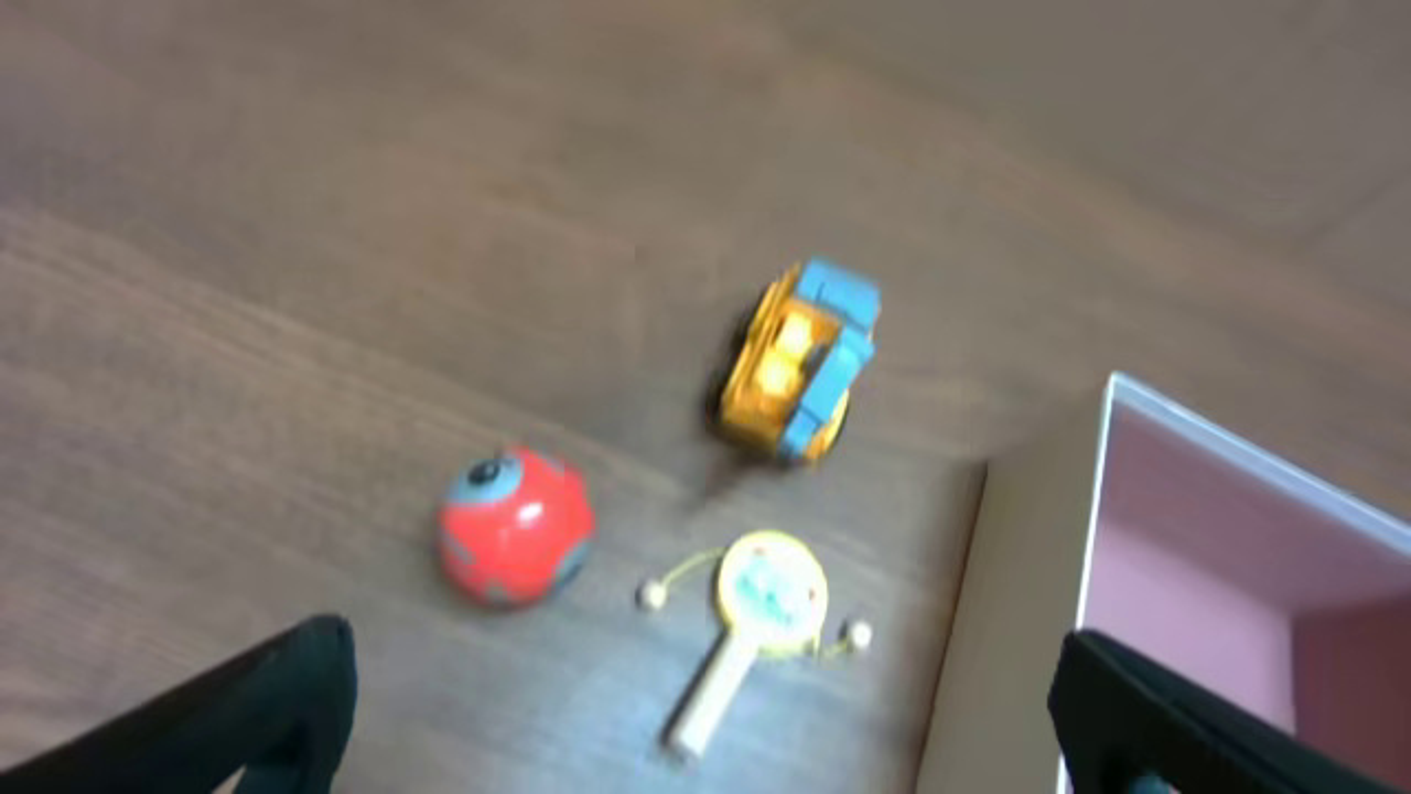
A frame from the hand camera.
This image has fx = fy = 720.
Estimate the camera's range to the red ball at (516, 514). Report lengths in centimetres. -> 25.5 centimetres.
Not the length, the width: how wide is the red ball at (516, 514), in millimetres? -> 54 millimetres.
